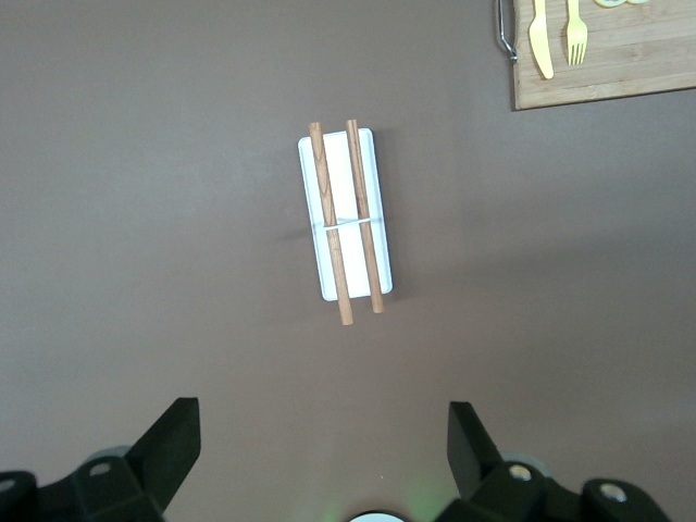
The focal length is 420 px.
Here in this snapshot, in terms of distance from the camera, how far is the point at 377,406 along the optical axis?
67.6 cm

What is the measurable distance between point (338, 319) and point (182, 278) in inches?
9.70

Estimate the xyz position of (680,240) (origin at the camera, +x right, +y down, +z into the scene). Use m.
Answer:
(0.489, -0.037, 0.621)

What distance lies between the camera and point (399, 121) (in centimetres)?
59.4

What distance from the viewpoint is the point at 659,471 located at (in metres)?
0.69

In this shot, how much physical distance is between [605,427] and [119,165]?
0.86 metres

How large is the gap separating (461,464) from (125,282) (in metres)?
0.64

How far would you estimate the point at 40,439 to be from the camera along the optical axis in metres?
0.69

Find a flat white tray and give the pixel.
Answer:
[346,218]

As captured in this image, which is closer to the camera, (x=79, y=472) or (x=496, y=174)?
(x=79, y=472)

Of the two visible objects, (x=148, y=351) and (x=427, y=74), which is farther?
(x=148, y=351)

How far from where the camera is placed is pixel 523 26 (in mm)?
557

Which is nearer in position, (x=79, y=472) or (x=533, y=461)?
(x=79, y=472)

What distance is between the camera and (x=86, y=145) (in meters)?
0.60

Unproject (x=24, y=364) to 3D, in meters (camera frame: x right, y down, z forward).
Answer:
(-0.523, 0.159, 0.669)

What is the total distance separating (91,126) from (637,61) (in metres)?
0.76

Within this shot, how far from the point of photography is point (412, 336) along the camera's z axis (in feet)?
2.15

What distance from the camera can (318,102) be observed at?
590 mm
